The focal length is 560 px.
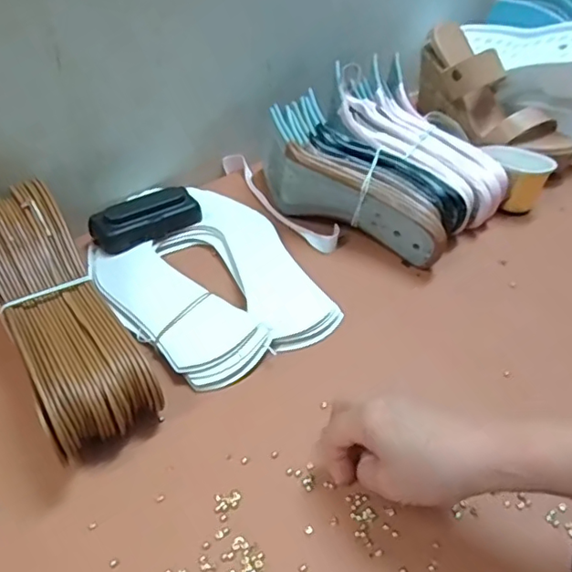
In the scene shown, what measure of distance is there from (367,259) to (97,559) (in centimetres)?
36.5

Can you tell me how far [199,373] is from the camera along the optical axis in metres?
0.424

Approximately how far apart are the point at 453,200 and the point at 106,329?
0.347m

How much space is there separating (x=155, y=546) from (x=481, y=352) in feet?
1.101

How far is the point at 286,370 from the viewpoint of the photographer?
0.453 m

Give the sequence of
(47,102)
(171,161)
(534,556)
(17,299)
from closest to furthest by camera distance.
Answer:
(534,556), (17,299), (47,102), (171,161)

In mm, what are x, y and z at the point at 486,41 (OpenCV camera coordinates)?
(267, -325, 790)

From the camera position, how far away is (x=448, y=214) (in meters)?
0.550

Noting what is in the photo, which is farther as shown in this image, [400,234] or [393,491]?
[400,234]

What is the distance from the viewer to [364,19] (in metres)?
0.747

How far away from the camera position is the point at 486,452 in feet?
0.981

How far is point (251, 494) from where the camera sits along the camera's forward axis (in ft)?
1.201

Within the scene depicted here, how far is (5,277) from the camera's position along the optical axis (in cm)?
40.9

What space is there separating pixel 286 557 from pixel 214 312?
202mm

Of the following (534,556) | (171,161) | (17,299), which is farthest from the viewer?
(171,161)

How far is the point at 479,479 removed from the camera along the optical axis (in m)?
0.299

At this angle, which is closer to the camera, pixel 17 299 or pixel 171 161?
pixel 17 299

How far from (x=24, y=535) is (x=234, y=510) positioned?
134 mm

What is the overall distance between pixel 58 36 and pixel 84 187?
13.3 centimetres

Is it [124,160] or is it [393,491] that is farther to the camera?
[124,160]

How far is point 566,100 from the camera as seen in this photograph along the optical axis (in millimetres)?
688

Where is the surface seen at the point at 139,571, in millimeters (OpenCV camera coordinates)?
(-89, 174, 322)

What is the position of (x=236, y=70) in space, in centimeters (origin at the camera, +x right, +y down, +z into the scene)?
(-5.4, -22.9, 61.4)
